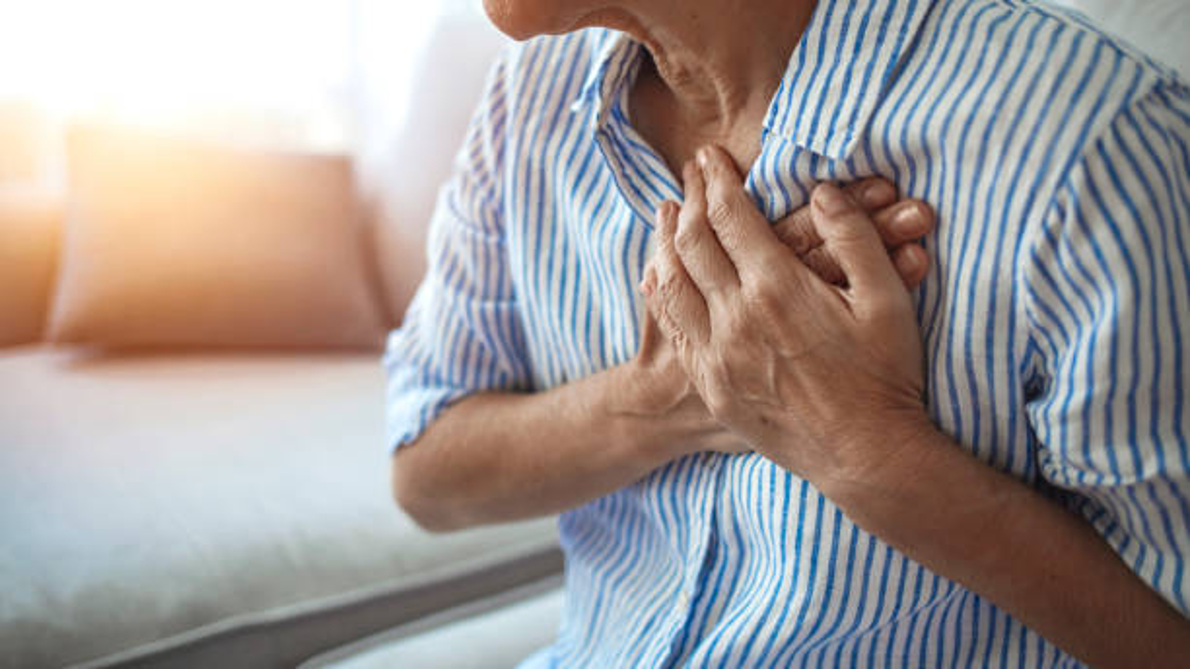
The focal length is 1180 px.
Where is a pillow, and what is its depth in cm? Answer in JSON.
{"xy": [209, 246], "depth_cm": 153.1}
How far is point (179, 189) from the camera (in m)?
1.539
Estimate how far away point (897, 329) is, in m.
0.617
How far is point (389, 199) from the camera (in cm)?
166.3
